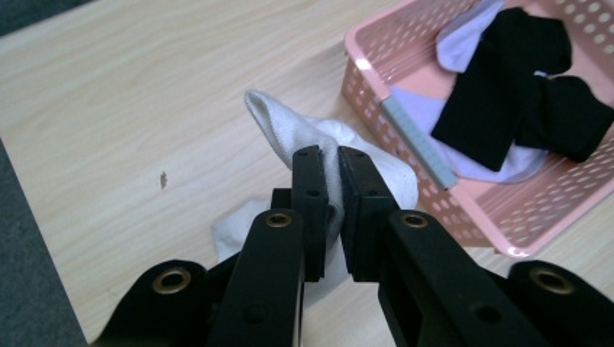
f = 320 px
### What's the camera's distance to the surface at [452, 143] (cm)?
30.7

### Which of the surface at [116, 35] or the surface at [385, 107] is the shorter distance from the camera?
surface at [385, 107]

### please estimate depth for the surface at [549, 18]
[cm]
35.2

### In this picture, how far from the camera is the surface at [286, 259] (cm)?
6.3

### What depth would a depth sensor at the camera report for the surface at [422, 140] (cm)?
22.5

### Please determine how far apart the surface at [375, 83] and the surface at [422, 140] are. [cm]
5.5

